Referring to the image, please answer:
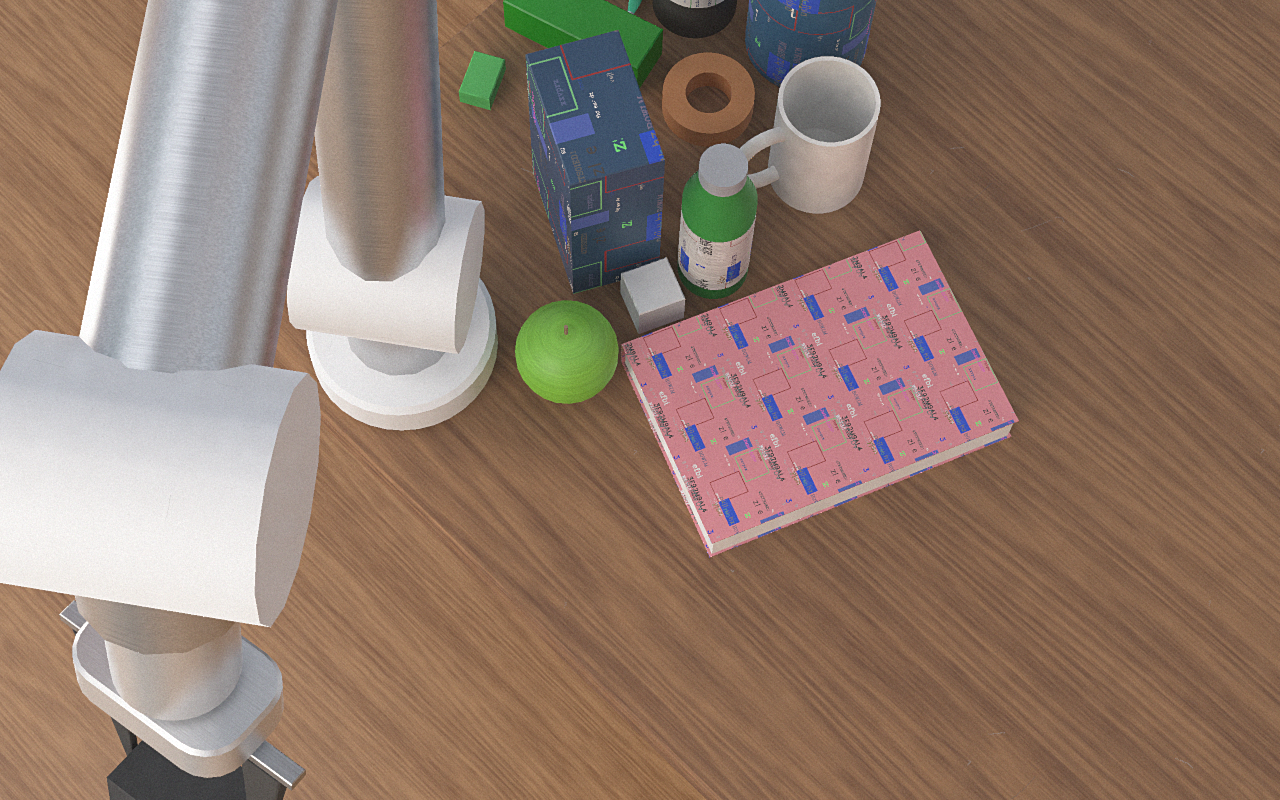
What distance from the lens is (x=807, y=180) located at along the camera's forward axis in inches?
57.75

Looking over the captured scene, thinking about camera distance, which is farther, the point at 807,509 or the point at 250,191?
the point at 807,509

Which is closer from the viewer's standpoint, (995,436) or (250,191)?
(250,191)

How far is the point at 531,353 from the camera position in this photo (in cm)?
141.0

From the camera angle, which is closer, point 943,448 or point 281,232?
point 281,232

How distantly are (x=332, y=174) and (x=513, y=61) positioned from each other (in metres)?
0.34

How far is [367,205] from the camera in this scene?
124.6 centimetres

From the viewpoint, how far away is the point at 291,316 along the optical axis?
4.367 feet

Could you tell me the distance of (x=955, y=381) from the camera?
143.3cm

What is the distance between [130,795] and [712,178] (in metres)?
0.54

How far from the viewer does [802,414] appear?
142.3 cm

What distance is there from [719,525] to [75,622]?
52.3 centimetres

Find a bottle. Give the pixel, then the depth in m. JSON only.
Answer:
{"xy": [717, 224], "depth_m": 1.384}

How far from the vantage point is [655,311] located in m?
1.45

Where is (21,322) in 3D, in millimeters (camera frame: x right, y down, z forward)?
(-695, -87, 2487)

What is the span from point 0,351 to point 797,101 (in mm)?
1294

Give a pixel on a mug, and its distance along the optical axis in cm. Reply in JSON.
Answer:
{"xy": [824, 115], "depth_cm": 151.0}

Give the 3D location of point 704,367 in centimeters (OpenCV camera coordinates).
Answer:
(4.2, -2.1, 143.4)

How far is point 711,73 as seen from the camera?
5.010 feet
